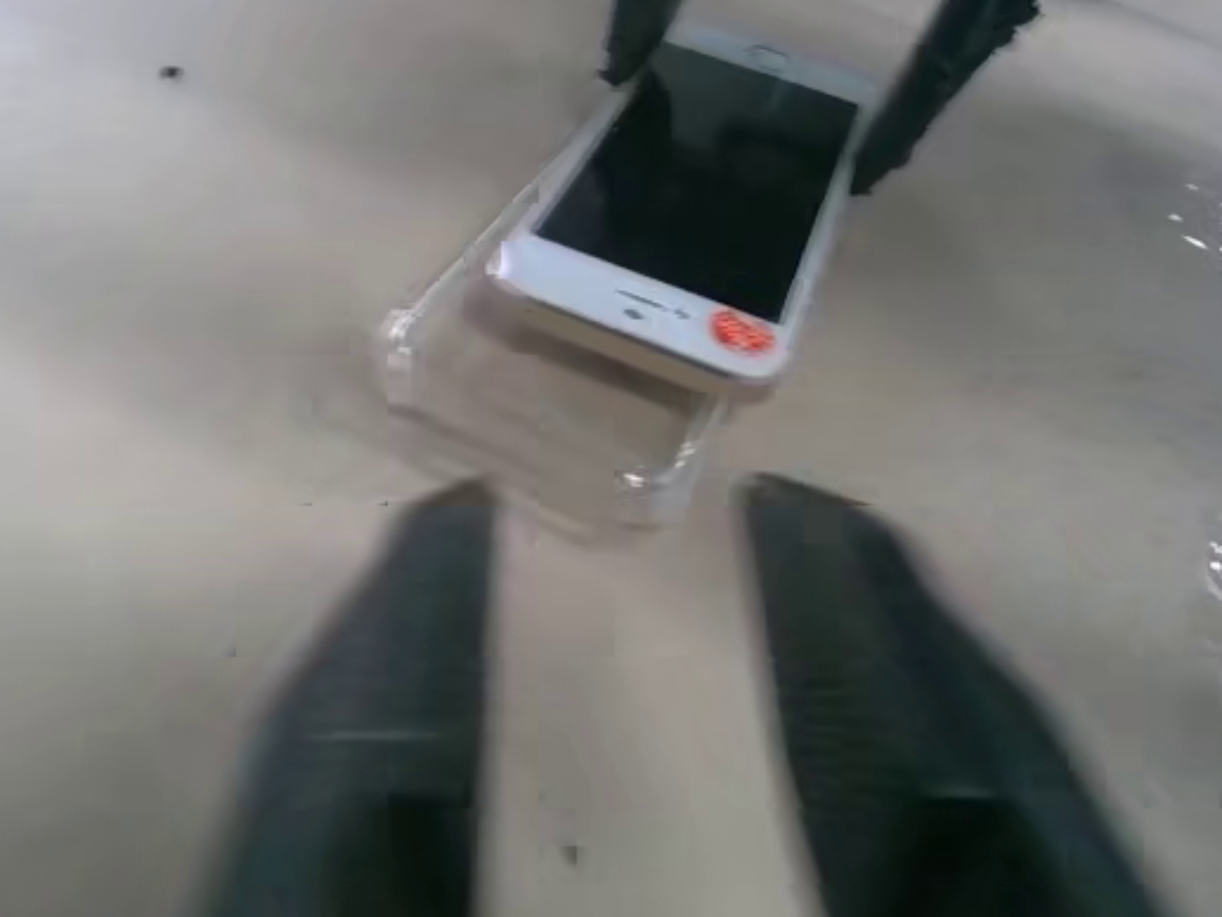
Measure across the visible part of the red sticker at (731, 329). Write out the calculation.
Actual size ≈ 1.1 cm
Endpoints: (709, 321), (771, 345)
Size in the image = sqrt((771 - 709)^2 + (345 - 321)^2) = 66 px
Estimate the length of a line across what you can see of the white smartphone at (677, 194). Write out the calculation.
Actual size ≈ 5.6 cm
Endpoints: (565, 152), (829, 251)
Size in the image = sqrt((829 - 565)^2 + (251 - 152)^2) = 282 px
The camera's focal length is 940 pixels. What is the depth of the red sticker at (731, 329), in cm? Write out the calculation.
Distance = focal length * actual size / size in the image = 940 * 1.1 / 66 = 15.7 cm
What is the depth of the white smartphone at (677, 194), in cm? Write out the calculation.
Distance = focal length * actual size / size in the image = 940 * 5.6 / 282 = 18.7 cm
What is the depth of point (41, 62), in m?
0.198
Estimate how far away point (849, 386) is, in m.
0.176
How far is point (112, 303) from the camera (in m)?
0.157
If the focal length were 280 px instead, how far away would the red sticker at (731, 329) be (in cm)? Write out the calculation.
Distance = focal length * actual size / size in the image = 280 * 1.1 / 66 = 4.7 cm
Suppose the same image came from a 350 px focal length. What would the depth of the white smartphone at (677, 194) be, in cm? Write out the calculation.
Distance = focal length * actual size / size in the image = 350 * 5.6 / 282 = 7.0 cm
